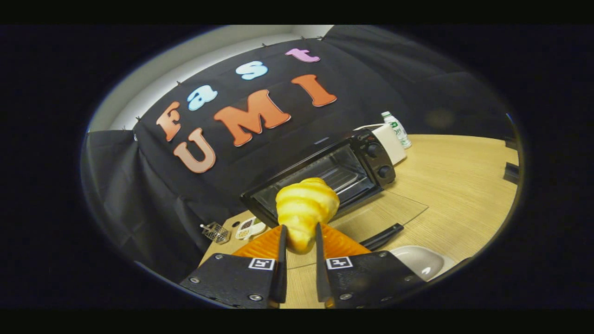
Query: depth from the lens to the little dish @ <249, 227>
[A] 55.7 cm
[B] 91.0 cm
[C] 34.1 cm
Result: [A]
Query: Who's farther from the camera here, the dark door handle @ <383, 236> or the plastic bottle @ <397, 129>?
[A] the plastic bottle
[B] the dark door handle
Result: [A]
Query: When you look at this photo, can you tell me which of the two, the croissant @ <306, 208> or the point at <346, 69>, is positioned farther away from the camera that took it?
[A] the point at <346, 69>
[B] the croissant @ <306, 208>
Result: [A]
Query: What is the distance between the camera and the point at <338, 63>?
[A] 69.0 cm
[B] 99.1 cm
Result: [A]
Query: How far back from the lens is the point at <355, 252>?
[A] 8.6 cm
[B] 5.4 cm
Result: [A]
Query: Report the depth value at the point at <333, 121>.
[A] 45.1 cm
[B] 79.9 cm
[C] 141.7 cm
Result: [B]
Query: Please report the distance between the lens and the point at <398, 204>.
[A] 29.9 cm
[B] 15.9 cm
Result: [A]
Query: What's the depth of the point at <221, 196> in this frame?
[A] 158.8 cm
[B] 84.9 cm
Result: [B]
